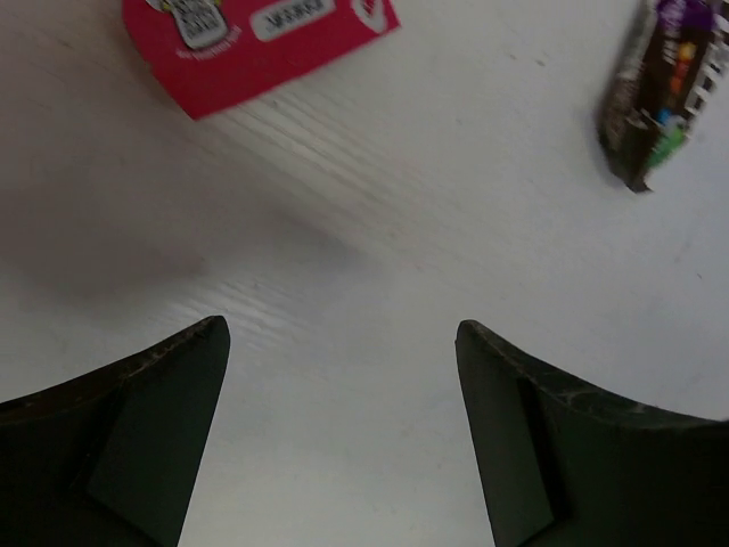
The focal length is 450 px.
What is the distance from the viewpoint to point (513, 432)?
0.309 feet

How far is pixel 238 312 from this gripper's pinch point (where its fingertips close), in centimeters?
5.4

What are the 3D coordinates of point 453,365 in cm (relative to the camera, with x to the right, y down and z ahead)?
(5.2, 4.6, 23.8)

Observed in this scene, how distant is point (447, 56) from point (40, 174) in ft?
0.50

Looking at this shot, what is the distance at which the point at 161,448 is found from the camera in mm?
101

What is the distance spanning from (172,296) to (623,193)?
0.23 m

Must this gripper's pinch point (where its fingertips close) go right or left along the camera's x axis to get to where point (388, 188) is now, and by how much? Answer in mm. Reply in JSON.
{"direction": "right", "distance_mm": 19}

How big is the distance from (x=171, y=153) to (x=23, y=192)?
4.7 centimetres

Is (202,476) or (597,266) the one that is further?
(597,266)

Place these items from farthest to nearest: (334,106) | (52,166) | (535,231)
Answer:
(535,231) → (334,106) → (52,166)

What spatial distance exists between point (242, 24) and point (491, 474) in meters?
0.14

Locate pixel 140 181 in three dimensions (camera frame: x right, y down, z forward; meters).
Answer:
(-0.074, -0.033, 0.152)

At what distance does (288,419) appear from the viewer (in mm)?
211

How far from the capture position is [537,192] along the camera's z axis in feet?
0.71

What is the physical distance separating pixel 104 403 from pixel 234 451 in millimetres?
141

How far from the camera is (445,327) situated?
0.742 feet

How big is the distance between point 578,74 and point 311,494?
0.796ft

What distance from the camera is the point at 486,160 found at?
200mm

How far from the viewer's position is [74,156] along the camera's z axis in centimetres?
14.3

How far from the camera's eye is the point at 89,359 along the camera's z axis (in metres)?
0.17

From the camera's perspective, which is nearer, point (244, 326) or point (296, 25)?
point (296, 25)

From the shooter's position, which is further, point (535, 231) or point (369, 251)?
point (535, 231)

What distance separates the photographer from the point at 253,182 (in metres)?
0.17

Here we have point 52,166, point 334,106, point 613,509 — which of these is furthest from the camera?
point 334,106

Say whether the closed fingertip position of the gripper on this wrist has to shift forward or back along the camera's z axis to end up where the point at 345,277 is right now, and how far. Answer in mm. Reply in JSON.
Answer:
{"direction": "forward", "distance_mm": 46}

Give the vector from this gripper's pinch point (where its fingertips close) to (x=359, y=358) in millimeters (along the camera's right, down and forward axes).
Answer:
(7, 22, 64)

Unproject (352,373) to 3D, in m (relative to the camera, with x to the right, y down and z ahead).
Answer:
(-0.002, 0.046, 0.215)
